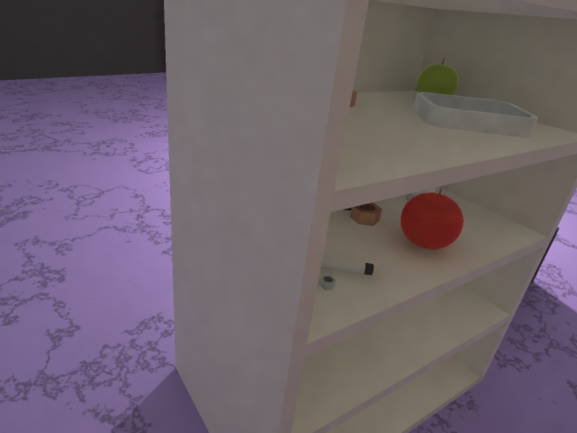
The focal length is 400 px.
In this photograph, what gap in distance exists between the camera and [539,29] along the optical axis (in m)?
0.58

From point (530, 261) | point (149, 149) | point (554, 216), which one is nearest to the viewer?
point (554, 216)

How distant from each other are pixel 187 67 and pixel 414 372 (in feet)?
1.60

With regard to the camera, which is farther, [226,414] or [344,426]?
[344,426]

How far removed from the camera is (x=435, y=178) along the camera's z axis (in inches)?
14.40

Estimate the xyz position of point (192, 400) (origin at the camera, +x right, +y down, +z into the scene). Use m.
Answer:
(-0.162, 0.310, 0.663)

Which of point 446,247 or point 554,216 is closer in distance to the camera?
point 446,247

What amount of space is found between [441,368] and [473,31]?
1.969 feet

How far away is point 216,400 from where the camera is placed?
55.7 centimetres

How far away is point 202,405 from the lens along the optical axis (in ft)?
2.04

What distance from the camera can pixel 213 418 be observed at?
587mm

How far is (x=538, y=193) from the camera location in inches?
24.35

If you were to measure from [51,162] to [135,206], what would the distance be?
0.50m

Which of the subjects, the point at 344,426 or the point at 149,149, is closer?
the point at 344,426

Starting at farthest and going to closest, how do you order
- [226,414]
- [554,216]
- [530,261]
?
[530,261] > [554,216] > [226,414]

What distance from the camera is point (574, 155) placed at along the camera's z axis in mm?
571

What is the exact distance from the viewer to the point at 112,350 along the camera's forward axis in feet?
2.40

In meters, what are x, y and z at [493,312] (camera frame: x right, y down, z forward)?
(0.348, 0.163, 0.693)

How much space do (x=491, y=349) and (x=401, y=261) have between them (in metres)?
0.36

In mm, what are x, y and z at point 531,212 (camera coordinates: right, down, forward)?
(375, -6, 633)

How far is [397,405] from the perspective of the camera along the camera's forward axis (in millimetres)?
687

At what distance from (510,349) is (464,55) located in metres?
0.61

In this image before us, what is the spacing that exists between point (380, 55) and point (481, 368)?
0.59 m
